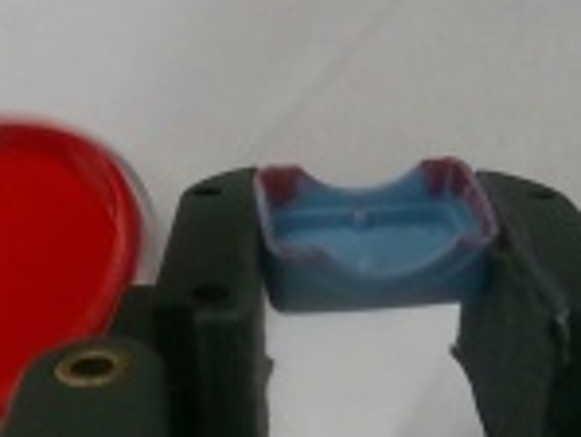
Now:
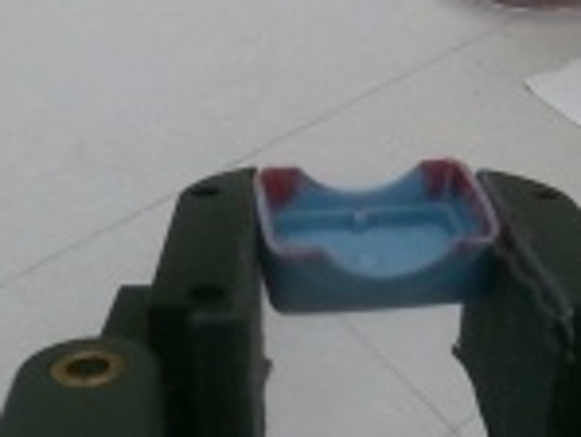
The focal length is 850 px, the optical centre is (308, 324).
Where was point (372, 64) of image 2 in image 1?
out of view
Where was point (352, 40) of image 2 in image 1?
out of view
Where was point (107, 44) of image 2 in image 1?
out of view
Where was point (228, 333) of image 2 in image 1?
on the gripper
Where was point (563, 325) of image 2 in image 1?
on the gripper
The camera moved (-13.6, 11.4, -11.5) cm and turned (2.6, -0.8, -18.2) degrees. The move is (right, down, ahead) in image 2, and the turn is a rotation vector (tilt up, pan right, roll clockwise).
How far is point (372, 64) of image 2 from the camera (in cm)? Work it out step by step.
Same point in image 1: out of view, so can't triangulate
Depth ~ 24.9 cm
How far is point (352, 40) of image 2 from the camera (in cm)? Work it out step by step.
Same point in image 1: out of view, so can't triangulate
Depth ~ 25.5 cm
